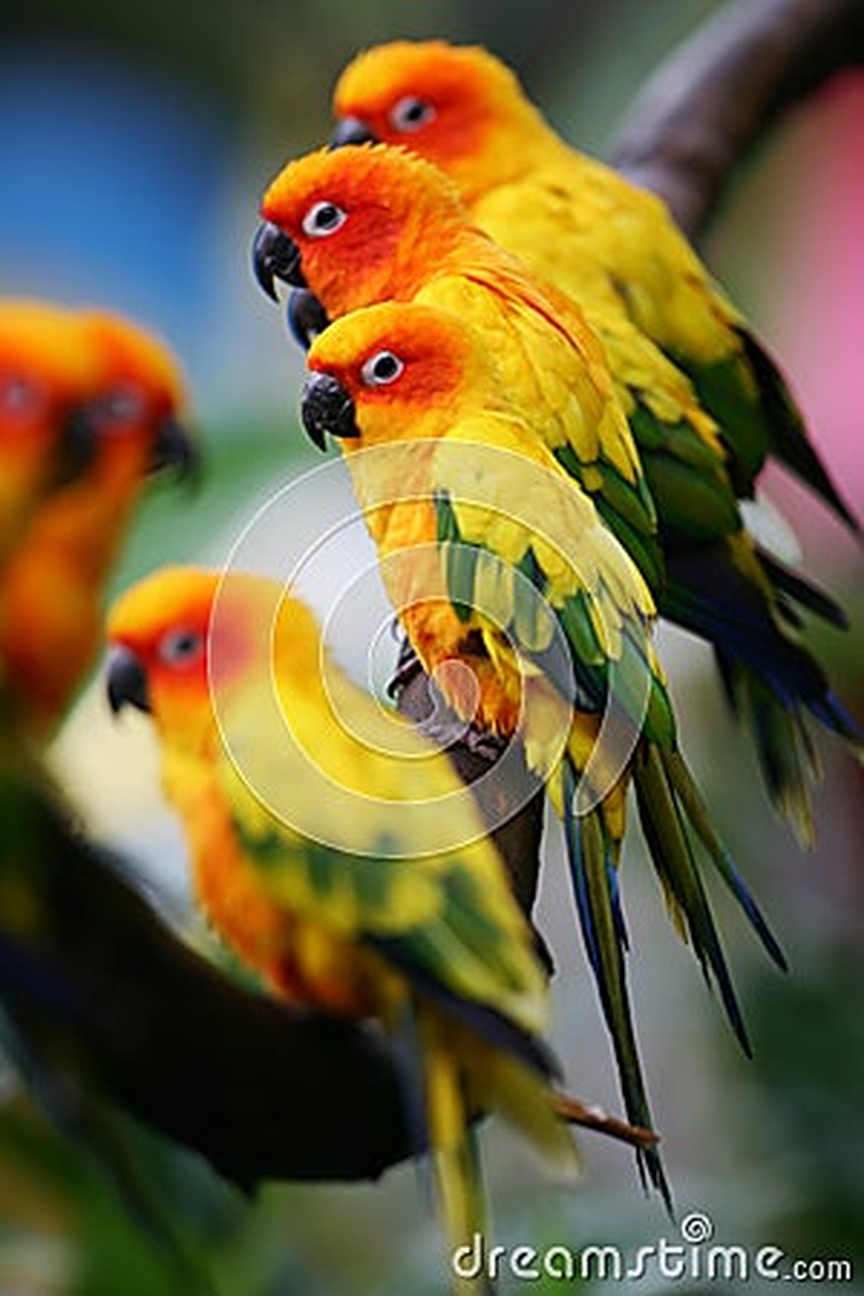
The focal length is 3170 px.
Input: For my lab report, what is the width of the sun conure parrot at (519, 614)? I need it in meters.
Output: 0.065
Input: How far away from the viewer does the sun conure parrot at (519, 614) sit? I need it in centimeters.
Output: 88.4
